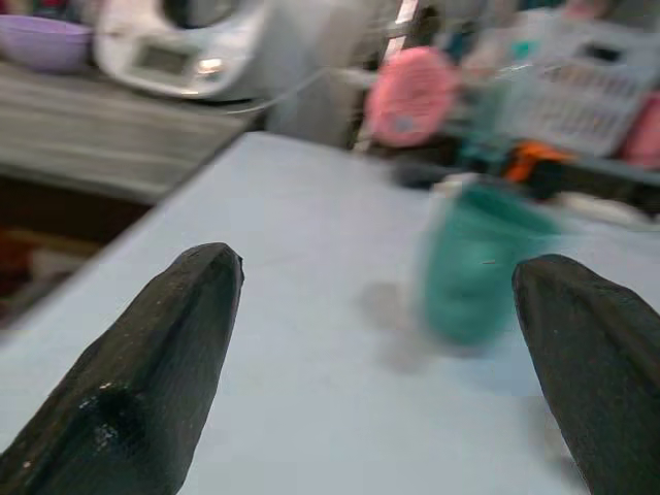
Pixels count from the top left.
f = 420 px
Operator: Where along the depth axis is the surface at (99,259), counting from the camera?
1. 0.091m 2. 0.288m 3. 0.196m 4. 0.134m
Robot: 2
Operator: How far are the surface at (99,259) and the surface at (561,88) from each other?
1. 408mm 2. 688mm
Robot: 2
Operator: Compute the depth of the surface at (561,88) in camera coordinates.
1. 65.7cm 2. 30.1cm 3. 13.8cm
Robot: 1
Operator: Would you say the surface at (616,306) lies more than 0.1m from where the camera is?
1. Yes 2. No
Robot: 2
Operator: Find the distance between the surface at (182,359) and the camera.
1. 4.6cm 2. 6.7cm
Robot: 2
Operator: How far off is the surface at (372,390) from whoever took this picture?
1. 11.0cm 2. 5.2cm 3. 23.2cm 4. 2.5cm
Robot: 3
